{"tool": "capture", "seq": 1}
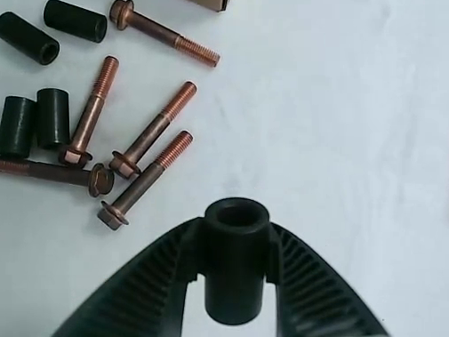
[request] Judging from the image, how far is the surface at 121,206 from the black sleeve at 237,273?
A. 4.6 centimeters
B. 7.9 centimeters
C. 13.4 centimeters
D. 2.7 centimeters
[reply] C
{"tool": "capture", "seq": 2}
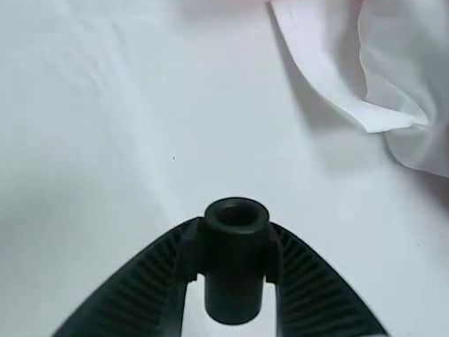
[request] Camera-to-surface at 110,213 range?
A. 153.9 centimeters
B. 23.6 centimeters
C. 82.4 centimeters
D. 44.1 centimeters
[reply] B
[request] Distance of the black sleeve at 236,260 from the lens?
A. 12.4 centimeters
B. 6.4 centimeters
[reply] A
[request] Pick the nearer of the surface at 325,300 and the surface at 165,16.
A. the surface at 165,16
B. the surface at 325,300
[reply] B
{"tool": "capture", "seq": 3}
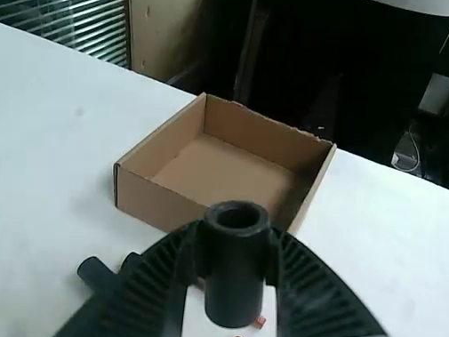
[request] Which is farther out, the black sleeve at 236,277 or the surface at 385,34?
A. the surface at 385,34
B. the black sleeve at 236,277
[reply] A
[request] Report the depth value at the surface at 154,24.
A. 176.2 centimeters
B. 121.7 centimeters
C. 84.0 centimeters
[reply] B
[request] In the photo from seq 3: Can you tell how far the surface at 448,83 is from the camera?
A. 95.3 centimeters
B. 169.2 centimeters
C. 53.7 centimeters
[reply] B
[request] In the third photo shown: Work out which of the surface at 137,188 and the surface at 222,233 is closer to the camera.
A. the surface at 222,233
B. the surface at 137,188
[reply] A
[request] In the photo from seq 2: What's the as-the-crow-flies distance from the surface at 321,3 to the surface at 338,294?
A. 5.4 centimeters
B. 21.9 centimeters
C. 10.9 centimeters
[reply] B
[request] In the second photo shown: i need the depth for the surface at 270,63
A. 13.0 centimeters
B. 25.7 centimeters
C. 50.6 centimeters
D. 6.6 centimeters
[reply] B
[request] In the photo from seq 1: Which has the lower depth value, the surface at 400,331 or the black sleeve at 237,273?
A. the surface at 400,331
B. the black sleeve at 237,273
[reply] B
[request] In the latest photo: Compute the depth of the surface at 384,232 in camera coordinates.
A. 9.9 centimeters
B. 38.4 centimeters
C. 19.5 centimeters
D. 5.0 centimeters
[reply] B
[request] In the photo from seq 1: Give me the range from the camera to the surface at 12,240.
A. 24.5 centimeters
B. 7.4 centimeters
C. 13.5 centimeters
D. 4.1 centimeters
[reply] A
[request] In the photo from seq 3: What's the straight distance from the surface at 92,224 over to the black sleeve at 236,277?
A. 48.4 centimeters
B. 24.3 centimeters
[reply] B
